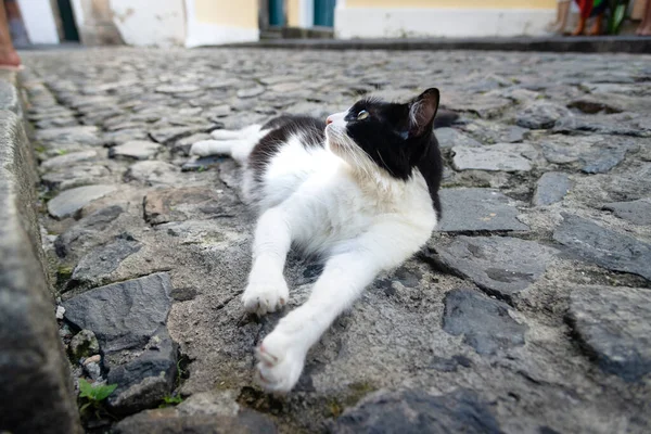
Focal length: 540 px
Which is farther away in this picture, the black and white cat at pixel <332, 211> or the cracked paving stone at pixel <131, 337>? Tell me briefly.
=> The more distant is the black and white cat.
